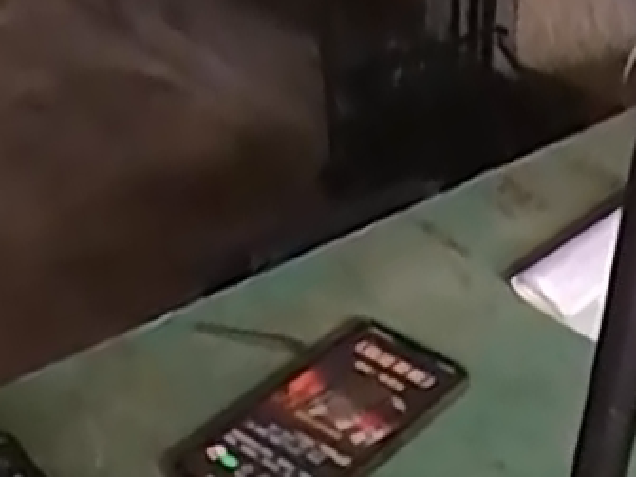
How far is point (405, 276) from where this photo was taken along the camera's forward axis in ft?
2.45

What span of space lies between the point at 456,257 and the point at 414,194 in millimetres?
97

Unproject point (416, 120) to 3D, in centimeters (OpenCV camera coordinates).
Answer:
(11.7, -14.0, 146.8)

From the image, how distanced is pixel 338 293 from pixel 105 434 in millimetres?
168

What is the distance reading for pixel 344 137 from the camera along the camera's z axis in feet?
4.76

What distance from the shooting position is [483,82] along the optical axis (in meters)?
1.42

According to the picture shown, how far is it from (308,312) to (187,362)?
85 mm

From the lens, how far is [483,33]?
1.35 metres

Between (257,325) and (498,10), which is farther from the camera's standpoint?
(498,10)

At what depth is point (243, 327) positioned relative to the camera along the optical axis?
70.4 cm

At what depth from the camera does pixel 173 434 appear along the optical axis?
25.45 inches

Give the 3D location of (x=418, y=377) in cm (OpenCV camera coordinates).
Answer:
(5.4, 7.5, 66.8)

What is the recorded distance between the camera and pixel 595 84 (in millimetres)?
1467

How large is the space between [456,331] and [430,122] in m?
0.74

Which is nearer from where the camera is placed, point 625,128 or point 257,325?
point 257,325

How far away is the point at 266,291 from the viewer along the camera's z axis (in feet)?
2.41

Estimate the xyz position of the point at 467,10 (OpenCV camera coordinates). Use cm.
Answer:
(16.2, -24.7, 134.1)

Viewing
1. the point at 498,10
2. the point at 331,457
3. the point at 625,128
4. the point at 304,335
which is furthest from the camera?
the point at 498,10

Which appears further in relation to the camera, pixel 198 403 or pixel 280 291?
pixel 280 291

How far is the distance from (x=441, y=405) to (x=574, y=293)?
0.12 m

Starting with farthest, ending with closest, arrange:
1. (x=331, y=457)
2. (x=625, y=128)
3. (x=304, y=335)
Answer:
(x=625, y=128)
(x=304, y=335)
(x=331, y=457)

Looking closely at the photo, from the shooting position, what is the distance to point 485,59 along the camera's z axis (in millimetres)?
1384

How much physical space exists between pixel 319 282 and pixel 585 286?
0.518 feet
